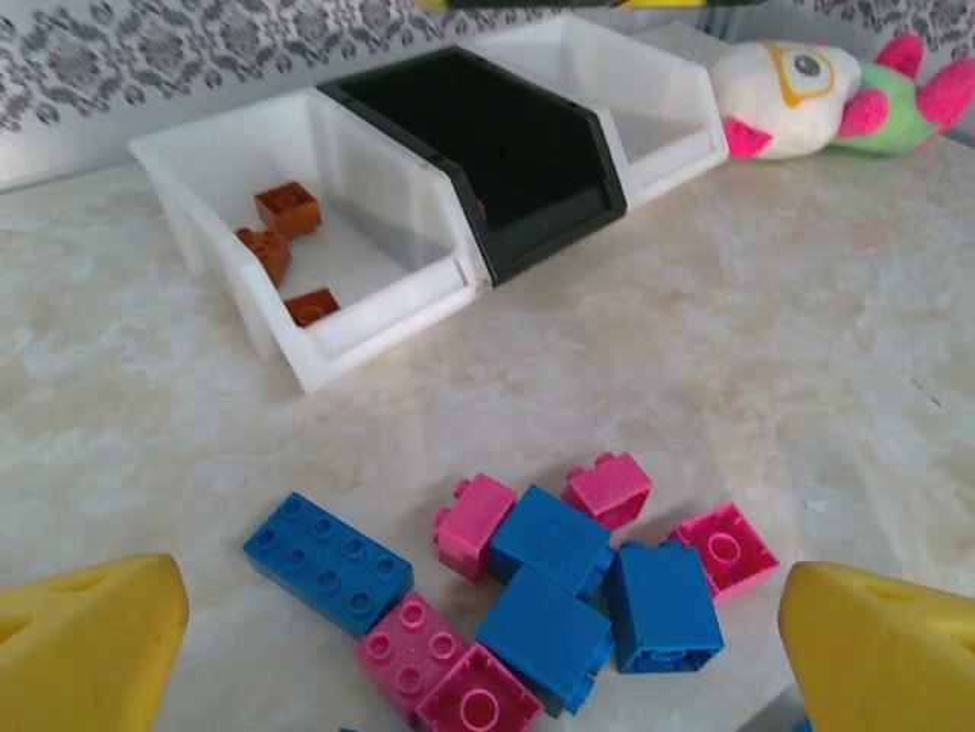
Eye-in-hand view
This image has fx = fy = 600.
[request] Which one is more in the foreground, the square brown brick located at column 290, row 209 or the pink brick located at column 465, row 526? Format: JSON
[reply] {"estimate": "pink brick"}
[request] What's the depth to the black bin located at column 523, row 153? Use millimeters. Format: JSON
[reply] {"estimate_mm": 430}
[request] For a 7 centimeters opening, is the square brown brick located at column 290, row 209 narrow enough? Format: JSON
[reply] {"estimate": true}
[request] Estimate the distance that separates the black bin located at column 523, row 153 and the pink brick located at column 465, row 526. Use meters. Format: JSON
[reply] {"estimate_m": 0.293}
